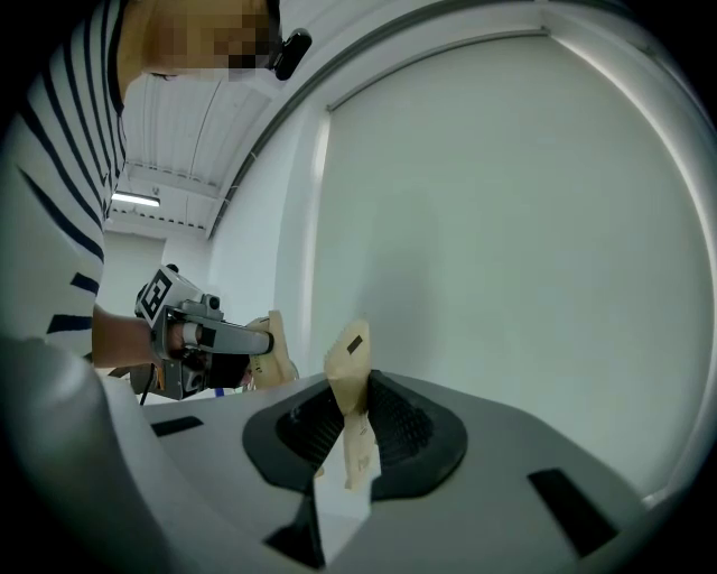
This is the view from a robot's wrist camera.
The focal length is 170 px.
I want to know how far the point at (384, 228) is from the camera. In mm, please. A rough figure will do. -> about 520 mm
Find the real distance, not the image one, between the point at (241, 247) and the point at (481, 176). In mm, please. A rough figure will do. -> about 1321 mm
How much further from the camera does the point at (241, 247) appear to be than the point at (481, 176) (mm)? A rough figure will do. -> about 662 mm
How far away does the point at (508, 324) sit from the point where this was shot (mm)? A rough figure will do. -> about 299 mm
